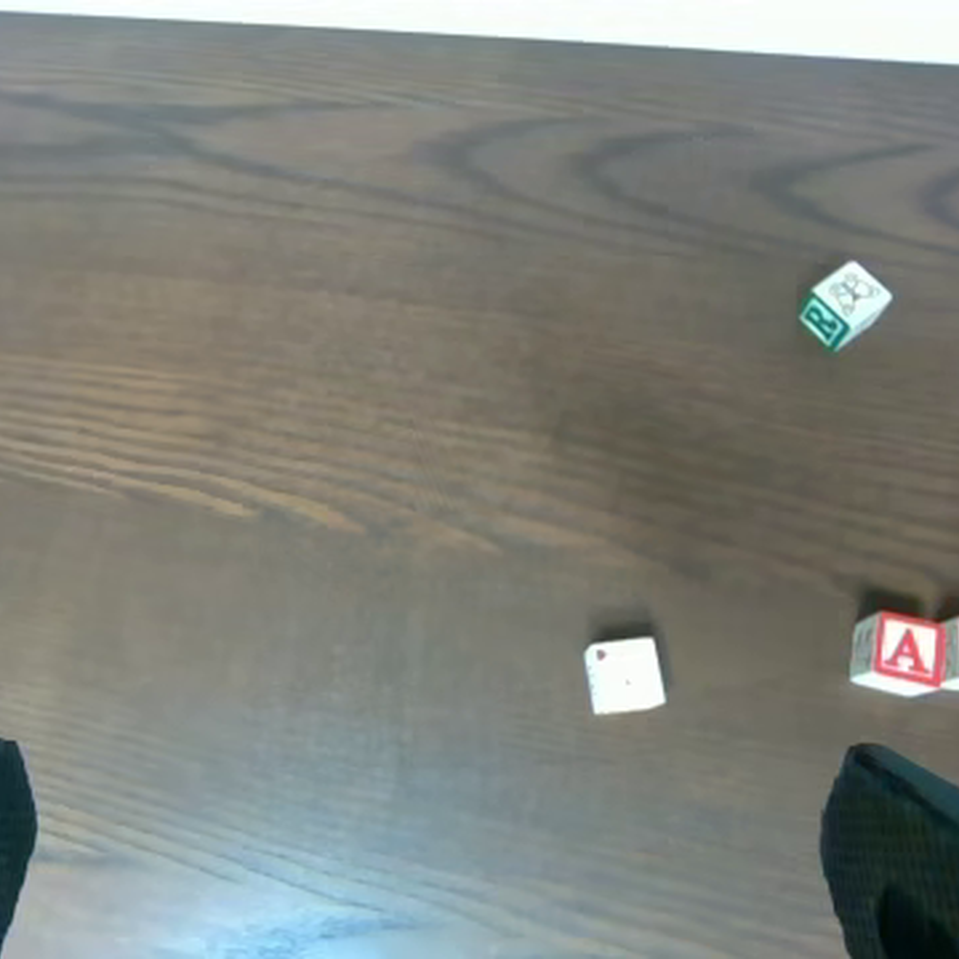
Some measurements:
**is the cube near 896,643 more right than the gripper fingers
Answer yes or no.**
Yes

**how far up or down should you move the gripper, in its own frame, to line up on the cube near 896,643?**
16.8 centimetres down

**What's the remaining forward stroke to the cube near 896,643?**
~25.1 centimetres

